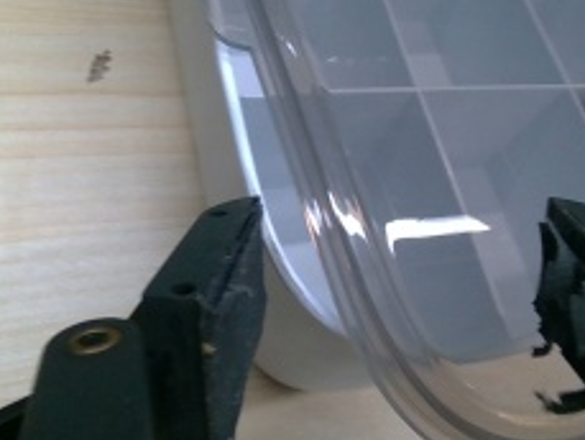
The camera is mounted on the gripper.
Query: Depth check: which is nearer the camera, pixel (x=80, y=259) or pixel (x=57, y=16)? Use a full sentence.
Result: Of pixel (x=80, y=259) and pixel (x=57, y=16), nearest the camera position is pixel (x=80, y=259).
Query: What's the camera depth reading for pixel (x=136, y=241)? Use a full sentence.
Result: The scene depth at pixel (x=136, y=241) is 0.184 m.
Query: Work out which of pixel (x=172, y=198) and pixel (x=37, y=318) is closer to the camera. Use a full sentence.
Result: Of pixel (x=172, y=198) and pixel (x=37, y=318), the shallower in depth is pixel (x=37, y=318).
Query: I'd like the distance from the camera to pixel (x=44, y=95). Use a full sentence.
Result: Relative to the camera, pixel (x=44, y=95) sits at a depth of 0.198 m.
Query: What depth does the camera see pixel (x=83, y=55) at? Use a full sentence.
Result: The image puts pixel (x=83, y=55) at a depth of 0.209 m.
